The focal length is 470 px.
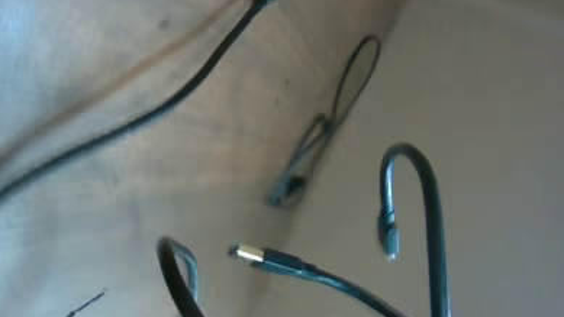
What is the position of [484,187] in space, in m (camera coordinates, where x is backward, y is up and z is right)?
(-0.829, -0.050, 0.334)

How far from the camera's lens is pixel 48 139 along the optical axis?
18.8cm

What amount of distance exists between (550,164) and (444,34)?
27.2 centimetres

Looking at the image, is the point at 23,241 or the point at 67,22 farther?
the point at 23,241

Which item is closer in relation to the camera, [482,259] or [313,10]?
[313,10]

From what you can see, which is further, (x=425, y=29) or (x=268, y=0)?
(x=425, y=29)

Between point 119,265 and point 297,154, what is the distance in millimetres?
368

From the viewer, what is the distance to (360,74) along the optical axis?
778 millimetres

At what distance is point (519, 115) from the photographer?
0.820 m

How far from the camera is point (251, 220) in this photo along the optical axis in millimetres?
575

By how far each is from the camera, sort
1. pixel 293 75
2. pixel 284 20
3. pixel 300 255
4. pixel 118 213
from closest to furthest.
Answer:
1. pixel 118 213
2. pixel 284 20
3. pixel 293 75
4. pixel 300 255

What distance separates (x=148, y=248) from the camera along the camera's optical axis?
1.086ft

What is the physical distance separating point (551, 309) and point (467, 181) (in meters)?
0.243

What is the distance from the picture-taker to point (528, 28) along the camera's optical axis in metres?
0.820

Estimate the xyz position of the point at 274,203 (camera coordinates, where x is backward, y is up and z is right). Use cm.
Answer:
(-65.2, -6.2, -1.2)

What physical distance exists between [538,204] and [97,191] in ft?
2.517

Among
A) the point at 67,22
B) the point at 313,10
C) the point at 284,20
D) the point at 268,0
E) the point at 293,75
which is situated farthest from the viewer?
the point at 293,75

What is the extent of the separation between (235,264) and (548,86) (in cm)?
57.9

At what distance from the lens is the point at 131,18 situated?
205 mm

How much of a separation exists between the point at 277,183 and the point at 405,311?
414 millimetres

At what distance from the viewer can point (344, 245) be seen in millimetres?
887

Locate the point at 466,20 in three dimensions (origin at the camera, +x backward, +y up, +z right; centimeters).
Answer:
(-84.2, 22.8, 30.2)

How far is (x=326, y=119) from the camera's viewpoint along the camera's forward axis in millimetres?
706
